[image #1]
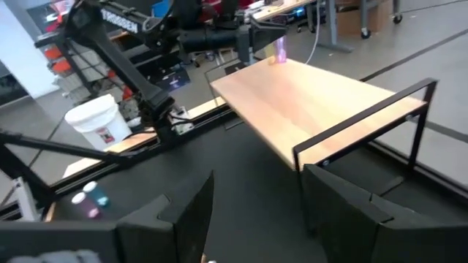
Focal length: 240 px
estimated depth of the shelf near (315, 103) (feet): 1.3
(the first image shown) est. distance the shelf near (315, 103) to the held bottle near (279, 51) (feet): 0.8
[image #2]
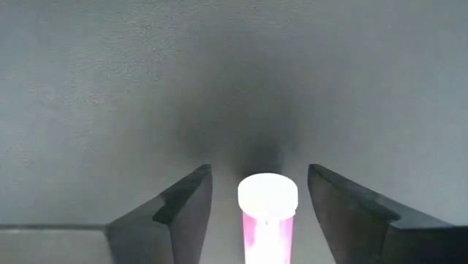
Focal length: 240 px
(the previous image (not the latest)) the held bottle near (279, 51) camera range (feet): 1.8
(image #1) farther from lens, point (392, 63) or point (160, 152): point (392, 63)
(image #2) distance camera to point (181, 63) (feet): 0.3
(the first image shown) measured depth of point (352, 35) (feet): 10.9
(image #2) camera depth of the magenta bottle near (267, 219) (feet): 0.3
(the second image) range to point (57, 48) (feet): 0.3
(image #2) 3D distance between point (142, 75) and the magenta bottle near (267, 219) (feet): 0.3
